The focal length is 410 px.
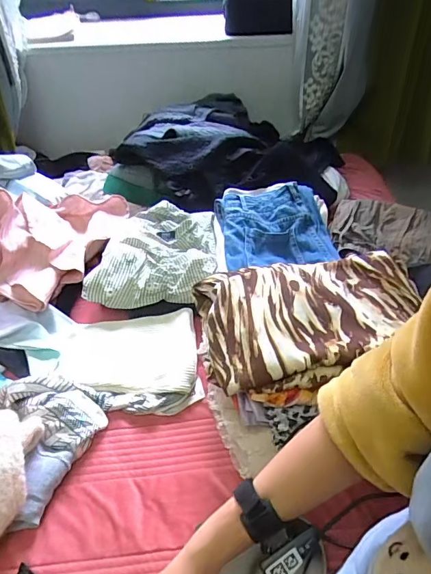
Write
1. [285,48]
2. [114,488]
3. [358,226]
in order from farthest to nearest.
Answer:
[285,48] > [358,226] > [114,488]

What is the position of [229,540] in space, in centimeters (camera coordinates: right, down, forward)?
(1.4, 25.5, 41.2)

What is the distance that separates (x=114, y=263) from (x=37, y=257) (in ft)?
0.591

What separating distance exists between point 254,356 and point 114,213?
614 millimetres

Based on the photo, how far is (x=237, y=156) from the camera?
1.064 metres

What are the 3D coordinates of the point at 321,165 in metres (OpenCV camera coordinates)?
(0.298, -0.342, 1.152)

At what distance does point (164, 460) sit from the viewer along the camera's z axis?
0.638m

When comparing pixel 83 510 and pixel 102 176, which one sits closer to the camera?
pixel 83 510

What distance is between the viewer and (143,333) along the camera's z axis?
2.625ft

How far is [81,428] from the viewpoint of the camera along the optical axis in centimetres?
64.6

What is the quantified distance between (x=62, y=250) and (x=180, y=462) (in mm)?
512

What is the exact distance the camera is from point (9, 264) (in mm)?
873

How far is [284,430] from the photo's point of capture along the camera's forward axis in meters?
0.612

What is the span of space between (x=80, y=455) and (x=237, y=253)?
1.551ft

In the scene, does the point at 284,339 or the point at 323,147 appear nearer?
the point at 284,339

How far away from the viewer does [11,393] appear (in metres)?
0.666

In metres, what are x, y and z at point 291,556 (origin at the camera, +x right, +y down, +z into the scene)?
(0.077, 0.277, 0.419)

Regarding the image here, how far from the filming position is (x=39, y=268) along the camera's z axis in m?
0.877

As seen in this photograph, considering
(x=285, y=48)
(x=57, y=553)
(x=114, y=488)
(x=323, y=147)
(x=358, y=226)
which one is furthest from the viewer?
(x=323, y=147)

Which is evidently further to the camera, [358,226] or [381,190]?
[381,190]

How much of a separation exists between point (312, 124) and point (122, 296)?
825 millimetres

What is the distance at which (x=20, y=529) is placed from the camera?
564 mm

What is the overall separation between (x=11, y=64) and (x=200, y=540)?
1.238 meters
